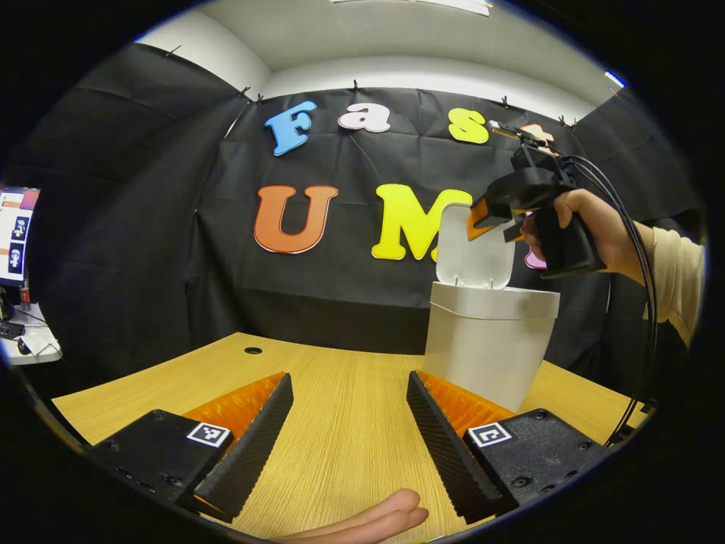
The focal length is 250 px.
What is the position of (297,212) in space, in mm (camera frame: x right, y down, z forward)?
(-231, -241, 814)

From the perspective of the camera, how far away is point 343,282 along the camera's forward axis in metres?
0.784

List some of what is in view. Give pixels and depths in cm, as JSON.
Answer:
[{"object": "table", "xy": [343, 424], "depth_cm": 33.6}, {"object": "open garbage bin", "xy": [490, 348], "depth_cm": 28.9}]

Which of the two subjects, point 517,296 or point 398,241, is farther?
point 398,241

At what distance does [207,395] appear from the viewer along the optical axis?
0.328 metres

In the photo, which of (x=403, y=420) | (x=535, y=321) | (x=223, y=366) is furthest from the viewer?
(x=223, y=366)

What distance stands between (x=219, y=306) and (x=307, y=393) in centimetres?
54.4

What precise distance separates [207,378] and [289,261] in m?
0.504

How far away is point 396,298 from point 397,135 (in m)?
0.754

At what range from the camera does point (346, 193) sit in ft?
2.724

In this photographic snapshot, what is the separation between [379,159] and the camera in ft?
2.764

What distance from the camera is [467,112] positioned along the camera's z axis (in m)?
0.858

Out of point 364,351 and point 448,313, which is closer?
point 448,313

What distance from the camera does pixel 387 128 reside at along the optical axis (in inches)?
34.03

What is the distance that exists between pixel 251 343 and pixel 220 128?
104.1cm

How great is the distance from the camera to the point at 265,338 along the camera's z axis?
74.6 cm

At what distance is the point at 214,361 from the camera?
478 millimetres

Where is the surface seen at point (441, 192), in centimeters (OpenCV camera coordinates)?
(29.8, -34.2, 83.3)
